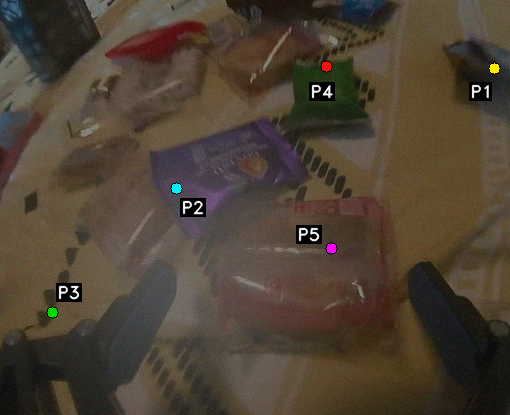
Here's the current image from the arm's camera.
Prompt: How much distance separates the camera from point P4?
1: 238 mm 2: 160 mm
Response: 2

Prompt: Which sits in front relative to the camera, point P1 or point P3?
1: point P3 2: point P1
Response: 2

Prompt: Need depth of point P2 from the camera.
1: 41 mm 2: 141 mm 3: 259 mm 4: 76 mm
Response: 2

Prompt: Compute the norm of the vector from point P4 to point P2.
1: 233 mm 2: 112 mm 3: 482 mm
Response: 2

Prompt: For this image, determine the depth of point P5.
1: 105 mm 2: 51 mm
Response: 1

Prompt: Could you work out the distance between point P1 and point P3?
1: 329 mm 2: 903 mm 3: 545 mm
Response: 1

